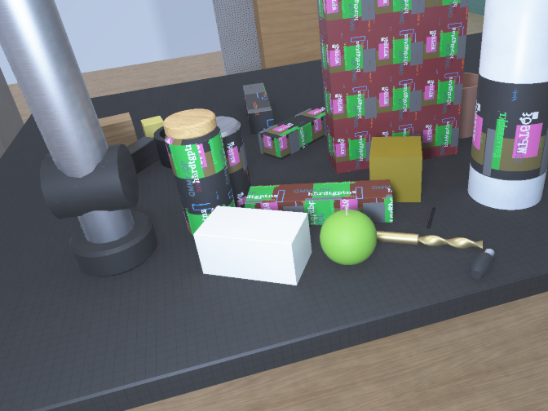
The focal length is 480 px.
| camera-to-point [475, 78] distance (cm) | 75.9 |
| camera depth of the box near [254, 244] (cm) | 48.2 |
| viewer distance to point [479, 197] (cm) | 57.9 |
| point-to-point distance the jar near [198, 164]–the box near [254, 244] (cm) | 11.8 |
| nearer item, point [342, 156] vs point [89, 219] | point [89, 219] |
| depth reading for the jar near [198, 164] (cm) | 53.2 |
